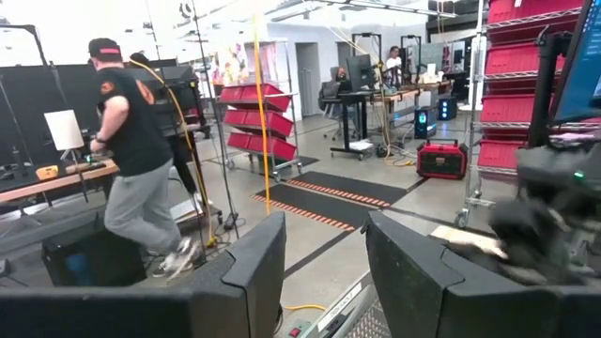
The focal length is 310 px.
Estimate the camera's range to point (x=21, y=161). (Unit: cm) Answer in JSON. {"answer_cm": 215.5}
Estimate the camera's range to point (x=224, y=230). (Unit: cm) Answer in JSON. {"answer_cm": 275.7}
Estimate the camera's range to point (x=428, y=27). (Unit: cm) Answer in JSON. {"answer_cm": 547.7}
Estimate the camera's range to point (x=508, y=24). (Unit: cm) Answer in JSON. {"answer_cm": 191.5}
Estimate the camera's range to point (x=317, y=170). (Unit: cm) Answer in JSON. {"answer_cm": 399.0}
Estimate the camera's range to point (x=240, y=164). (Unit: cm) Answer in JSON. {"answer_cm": 457.4}
